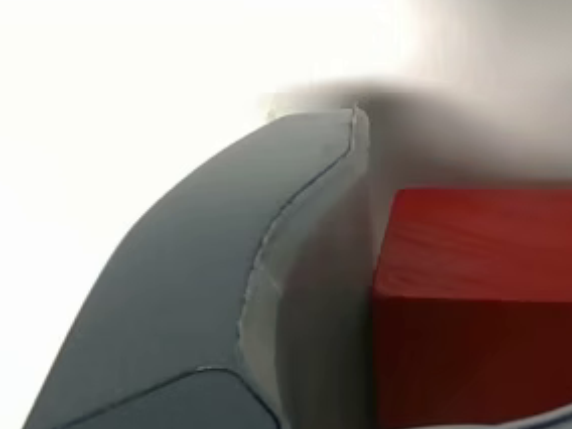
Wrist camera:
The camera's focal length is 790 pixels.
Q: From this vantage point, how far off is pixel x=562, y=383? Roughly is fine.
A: Around 12 cm.
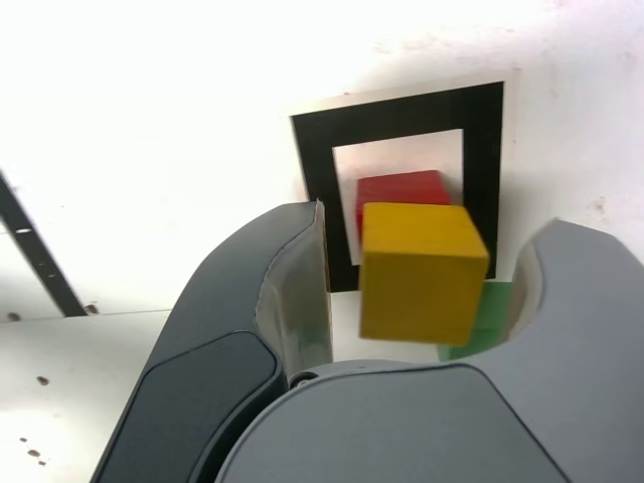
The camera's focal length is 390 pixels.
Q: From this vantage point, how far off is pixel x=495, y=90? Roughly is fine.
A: Around 17 cm.
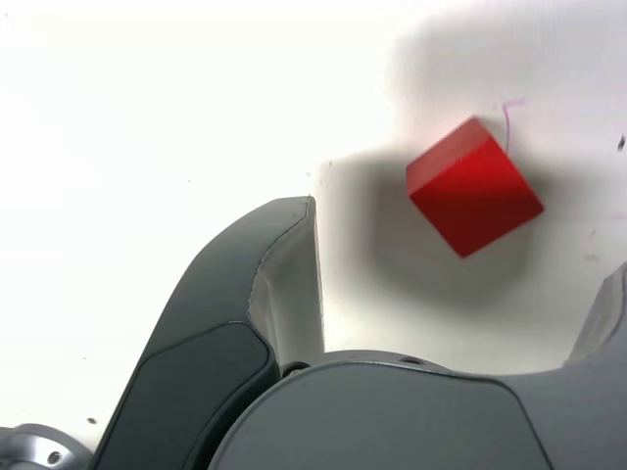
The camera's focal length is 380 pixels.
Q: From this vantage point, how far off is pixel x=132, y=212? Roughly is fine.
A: Around 24 cm.
